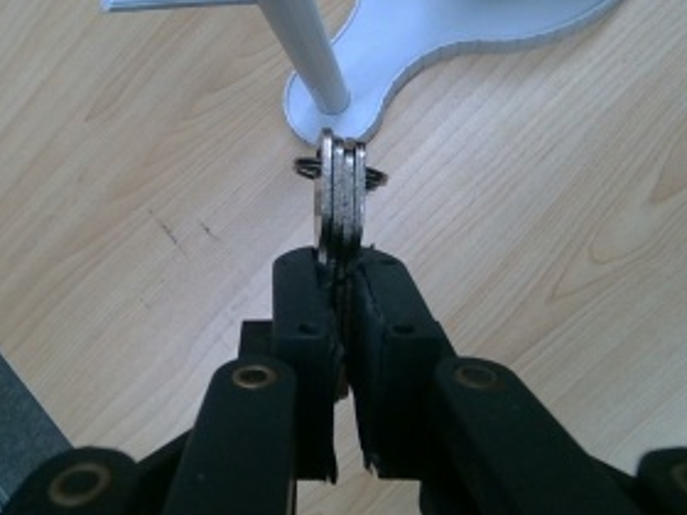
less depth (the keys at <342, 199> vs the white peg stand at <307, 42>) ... keys
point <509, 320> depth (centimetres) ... 30.3
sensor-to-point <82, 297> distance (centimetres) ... 33.8
